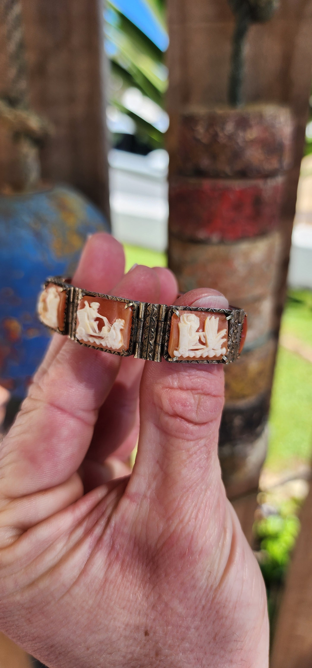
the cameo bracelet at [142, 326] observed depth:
0.184 meters
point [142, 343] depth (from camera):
0.183 meters
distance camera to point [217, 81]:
0.251 meters
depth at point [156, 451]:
0.174 meters
